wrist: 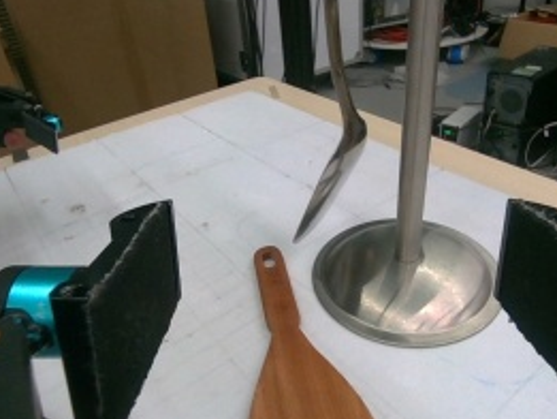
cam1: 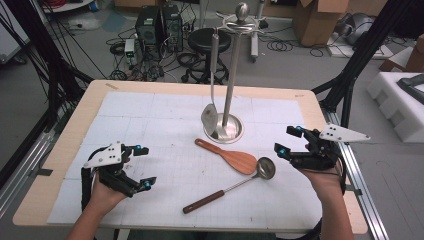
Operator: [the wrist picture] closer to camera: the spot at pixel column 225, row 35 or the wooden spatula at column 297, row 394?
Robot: Closer: the wooden spatula at column 297, row 394
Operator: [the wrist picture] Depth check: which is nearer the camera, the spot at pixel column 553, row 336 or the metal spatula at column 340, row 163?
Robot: The closer one is the spot at pixel column 553, row 336.
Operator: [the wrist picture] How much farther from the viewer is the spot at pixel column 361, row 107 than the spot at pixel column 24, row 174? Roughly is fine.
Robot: The spot at pixel column 361, row 107 is 1.73 m farther back.
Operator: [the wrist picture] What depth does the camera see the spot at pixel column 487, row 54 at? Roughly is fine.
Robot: It's about 2.84 m away.
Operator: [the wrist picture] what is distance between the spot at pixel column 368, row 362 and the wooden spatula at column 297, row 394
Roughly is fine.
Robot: My estimate is 0.05 m.
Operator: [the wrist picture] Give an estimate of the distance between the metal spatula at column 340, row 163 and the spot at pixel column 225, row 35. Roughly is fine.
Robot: It's about 2.27 m.
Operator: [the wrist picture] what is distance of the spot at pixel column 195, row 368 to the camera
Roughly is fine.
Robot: 0.31 m from the camera.
